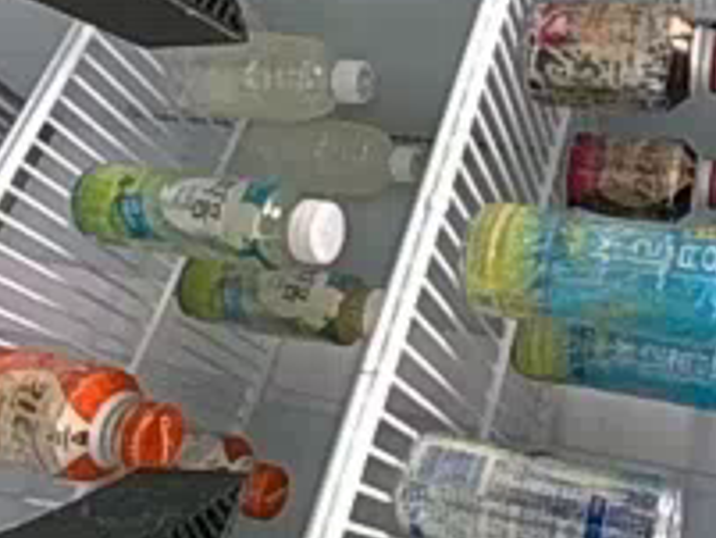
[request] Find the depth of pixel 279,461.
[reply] That's 73.5 cm.
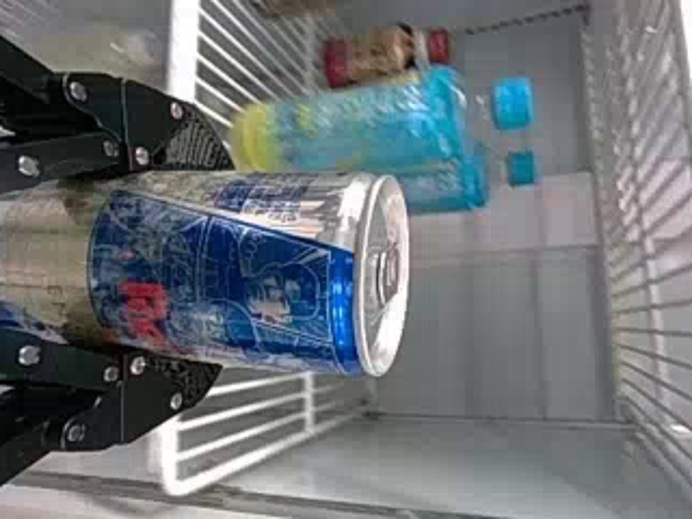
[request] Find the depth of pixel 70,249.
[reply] That's 13.2 cm.
